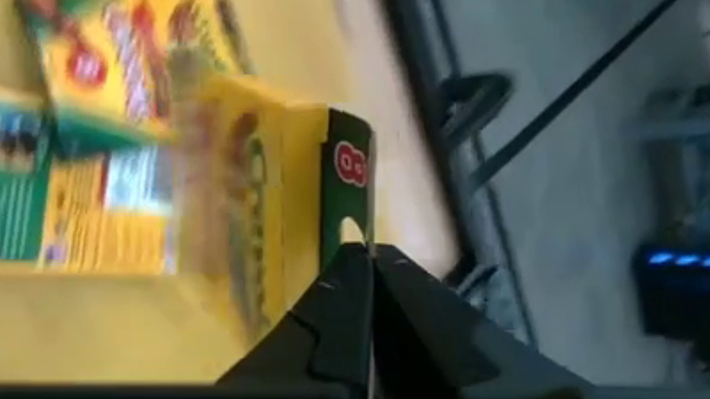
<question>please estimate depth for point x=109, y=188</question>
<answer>24.1 centimeters.</answer>
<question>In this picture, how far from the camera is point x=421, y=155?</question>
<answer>44.4 centimeters.</answer>
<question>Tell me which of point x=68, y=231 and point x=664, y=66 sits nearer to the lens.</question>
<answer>Point x=68, y=231.</answer>
